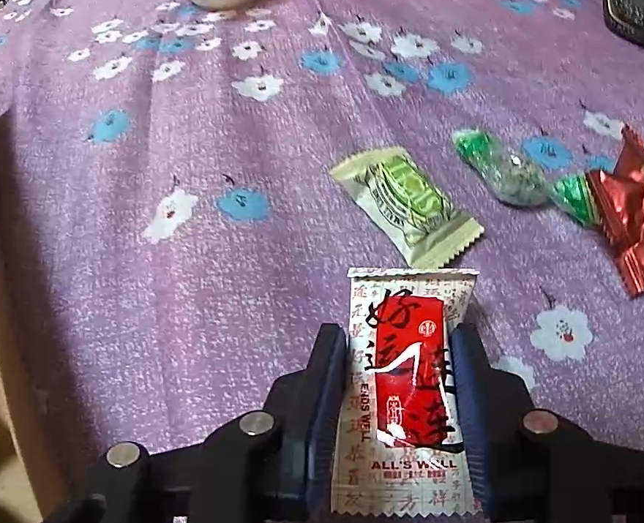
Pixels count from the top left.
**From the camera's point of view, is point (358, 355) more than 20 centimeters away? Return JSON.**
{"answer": false}

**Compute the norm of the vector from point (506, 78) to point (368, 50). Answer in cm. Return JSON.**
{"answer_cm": 8.2}

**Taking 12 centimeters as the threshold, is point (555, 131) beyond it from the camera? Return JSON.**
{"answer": true}

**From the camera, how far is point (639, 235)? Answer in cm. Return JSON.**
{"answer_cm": 14.3}

